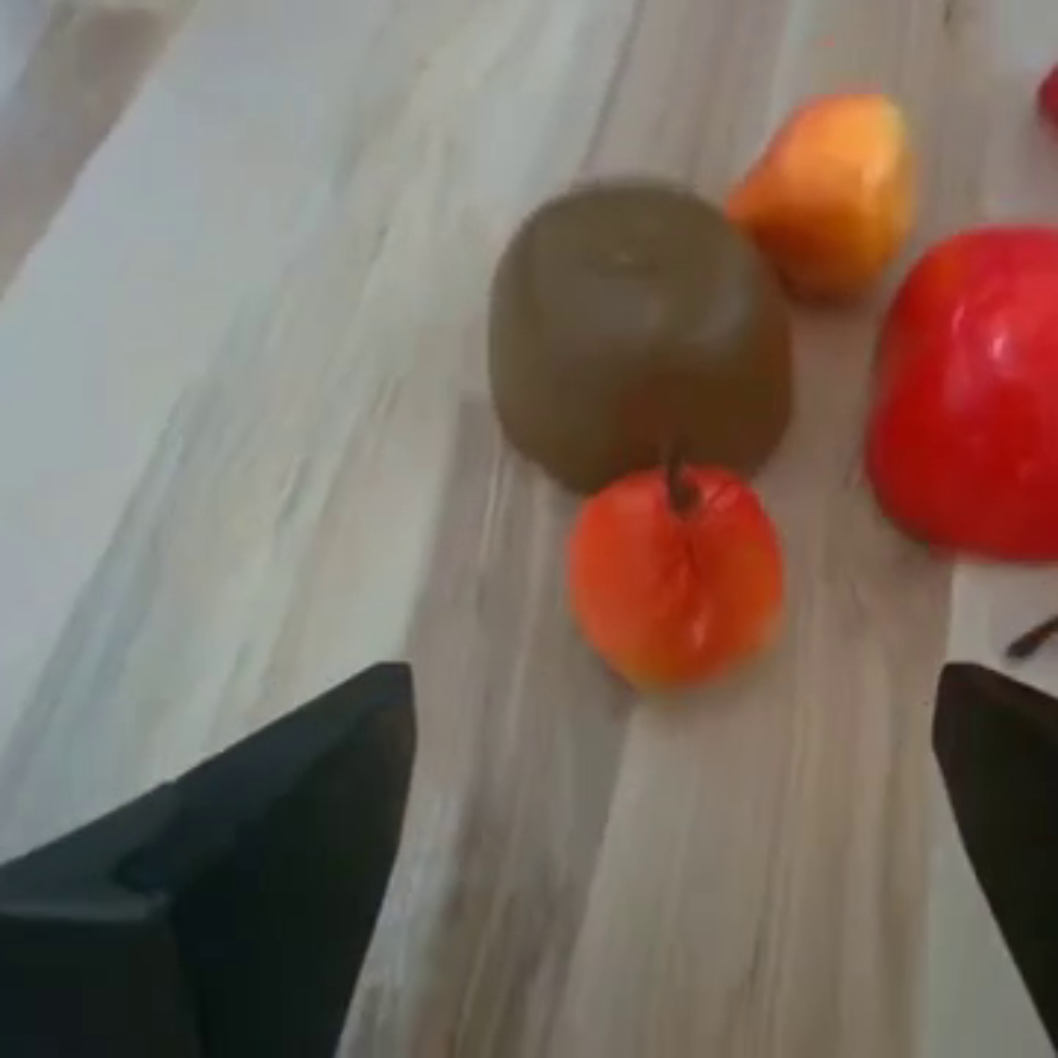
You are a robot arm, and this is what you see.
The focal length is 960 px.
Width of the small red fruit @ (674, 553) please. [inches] around 1.1in
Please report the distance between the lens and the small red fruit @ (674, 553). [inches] around 4.9in
